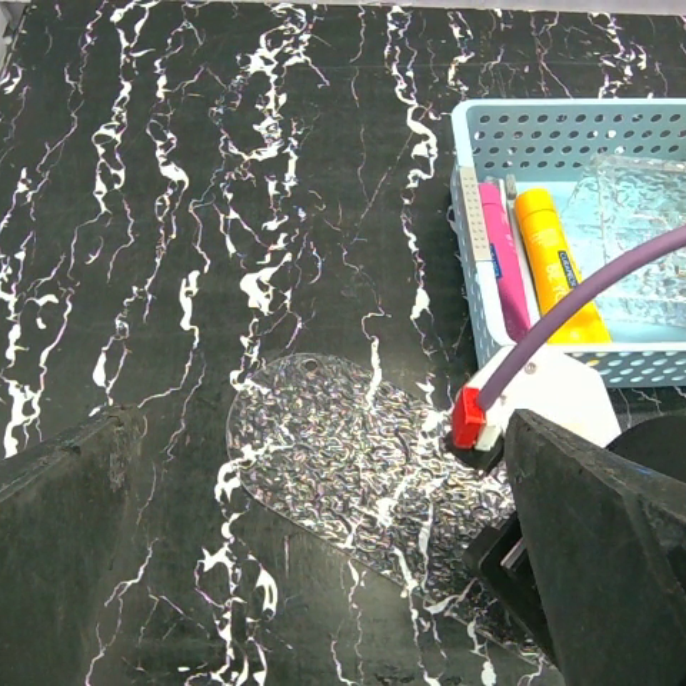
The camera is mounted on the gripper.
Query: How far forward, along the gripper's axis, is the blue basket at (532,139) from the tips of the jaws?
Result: Approximately 35.4 centimetres.
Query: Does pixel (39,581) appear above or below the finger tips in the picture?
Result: Below.
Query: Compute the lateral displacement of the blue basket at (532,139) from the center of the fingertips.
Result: 16.1 centimetres right.
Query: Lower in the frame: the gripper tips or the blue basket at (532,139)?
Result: The gripper tips.
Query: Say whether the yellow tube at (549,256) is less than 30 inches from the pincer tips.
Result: Yes.
